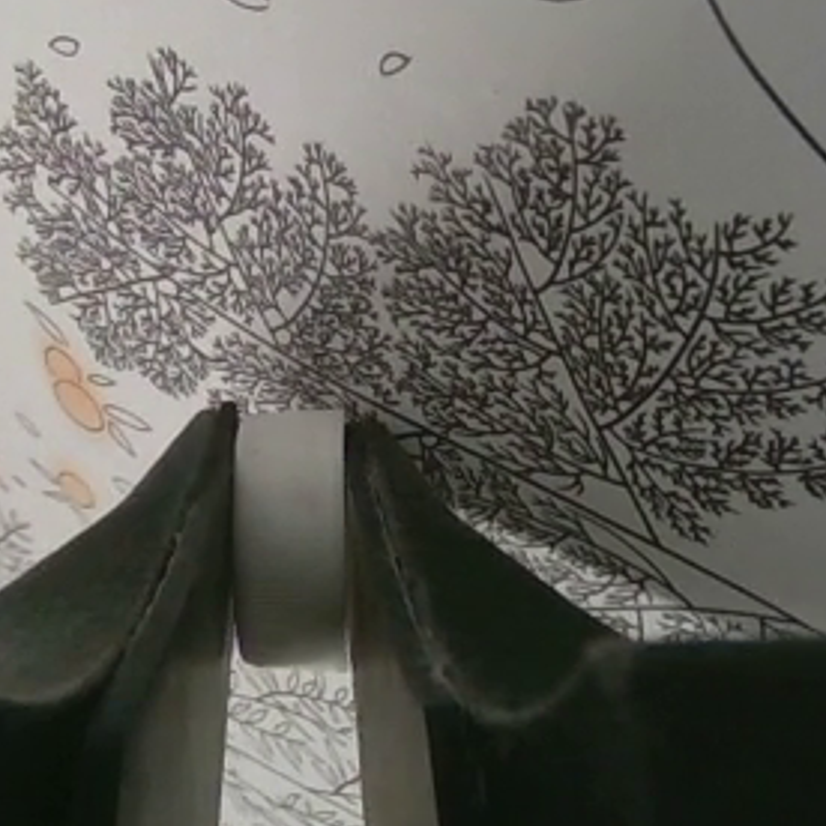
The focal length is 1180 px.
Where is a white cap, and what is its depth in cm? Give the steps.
Position in the image: (294, 549)
Endpoints: (288, 411), (292, 665)
Span in pixels = √((292 − 288)² + (665 − 411)²) = 254 px
Actual span ≈ 2.9 cm
Distance from the camera = focal length × actual span ÷ span in pixels = 1180 × 2.9 ÷ 254 = 13.5 cm
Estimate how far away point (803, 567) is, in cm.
11.6
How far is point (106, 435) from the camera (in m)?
0.19
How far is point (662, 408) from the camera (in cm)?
11.7
